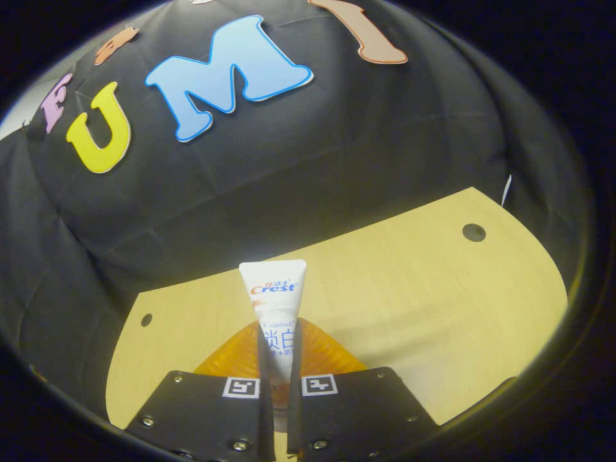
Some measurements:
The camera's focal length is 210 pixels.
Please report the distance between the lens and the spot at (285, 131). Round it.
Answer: Its depth is about 0.38 m.
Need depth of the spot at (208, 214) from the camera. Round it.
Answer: About 0.48 m from the camera.
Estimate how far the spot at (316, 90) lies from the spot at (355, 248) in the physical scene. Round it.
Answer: Around 0.39 m.
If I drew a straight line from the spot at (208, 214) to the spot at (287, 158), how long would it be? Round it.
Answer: Straight line: 0.25 m.
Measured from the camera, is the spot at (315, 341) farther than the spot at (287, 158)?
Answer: no
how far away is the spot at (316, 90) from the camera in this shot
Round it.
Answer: Its depth is about 0.33 m.
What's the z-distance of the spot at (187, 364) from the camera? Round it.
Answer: The camera is 0.27 m from the spot at (187, 364).
